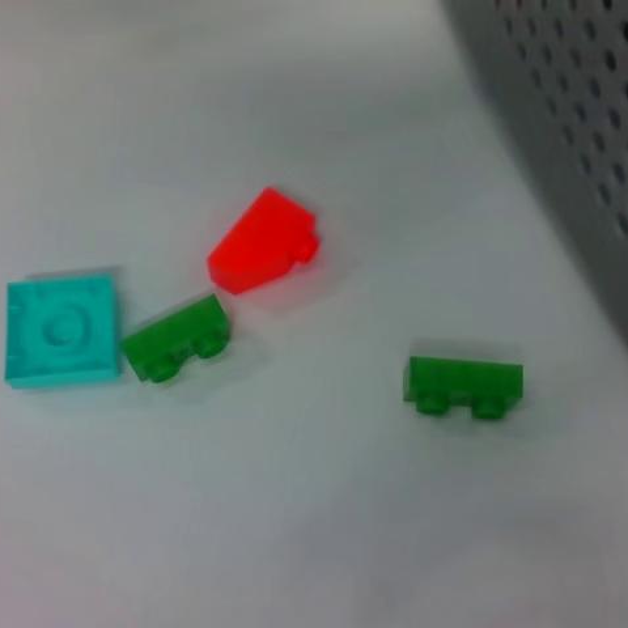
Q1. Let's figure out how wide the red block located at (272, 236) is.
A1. 2.1 centimeters.

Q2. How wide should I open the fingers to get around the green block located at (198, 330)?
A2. 1.4 centimeters.

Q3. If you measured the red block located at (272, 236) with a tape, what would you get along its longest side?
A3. 3.5 centimeters.

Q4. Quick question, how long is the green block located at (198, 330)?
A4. 3.1 centimeters.

